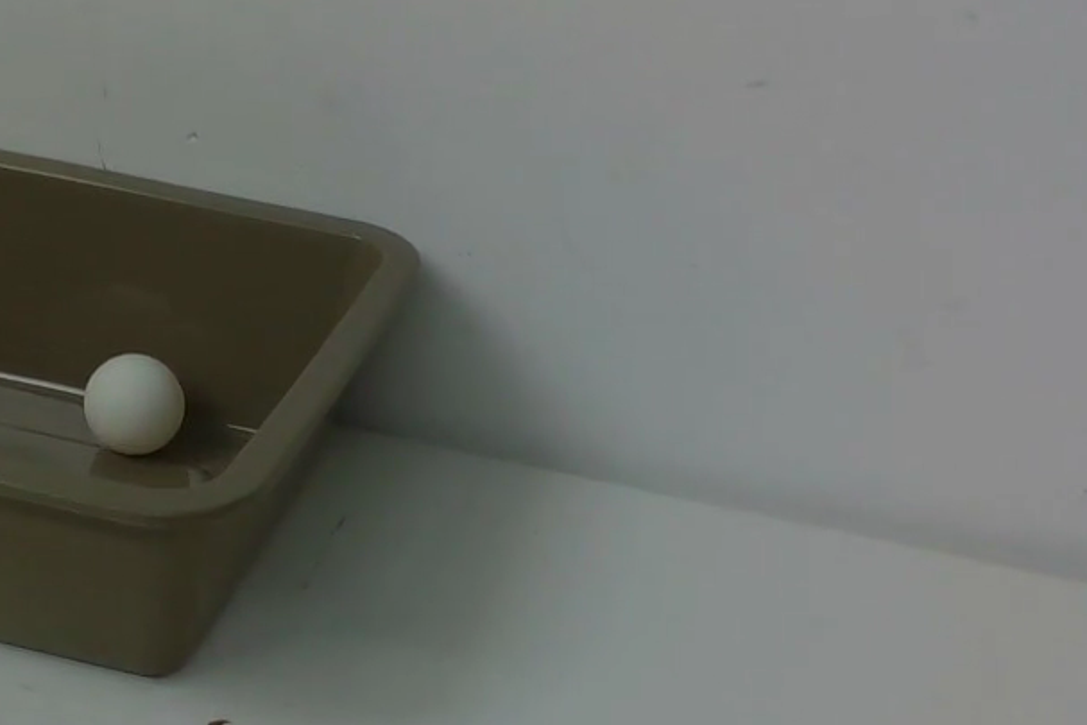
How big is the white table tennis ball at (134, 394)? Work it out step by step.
True size ~ 4.0 cm
Edges: (134, 353), (134, 453)
Size in pixels = 453 - 353 = 100 px
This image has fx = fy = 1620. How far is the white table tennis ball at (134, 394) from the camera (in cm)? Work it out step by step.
Distance = focal length * true size / size in pixels = 1620 * 4.0 / 100 = 64.8 cm
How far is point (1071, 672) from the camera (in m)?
0.58
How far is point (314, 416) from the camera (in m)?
0.52
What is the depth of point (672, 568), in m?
0.62
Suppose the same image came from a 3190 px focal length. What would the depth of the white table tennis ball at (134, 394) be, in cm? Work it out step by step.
Distance = focal length * true size / size in pixels = 3190 * 4.0 / 100 = 127.6 cm
